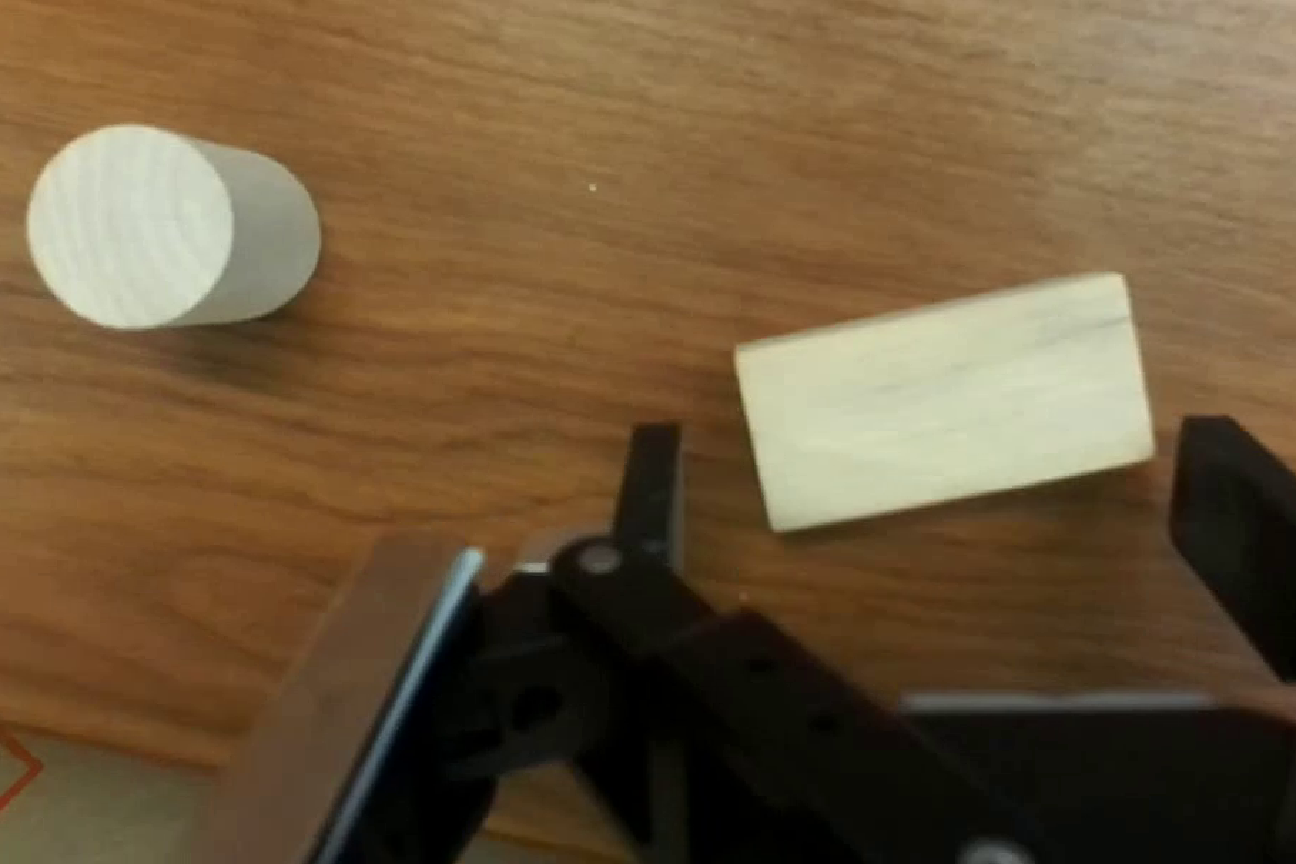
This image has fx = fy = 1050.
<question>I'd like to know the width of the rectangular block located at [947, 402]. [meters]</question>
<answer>0.03 m.</answer>
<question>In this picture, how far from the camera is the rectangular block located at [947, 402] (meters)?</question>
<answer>0.17 m.</answer>
